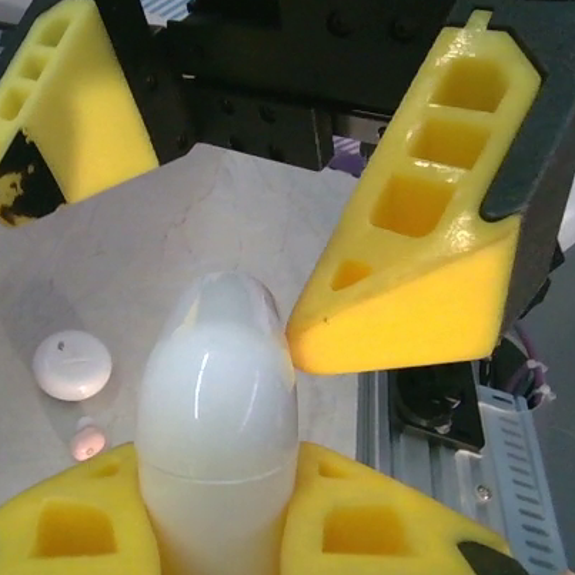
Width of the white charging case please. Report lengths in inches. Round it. 2 inches
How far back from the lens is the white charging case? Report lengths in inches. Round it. 14 inches
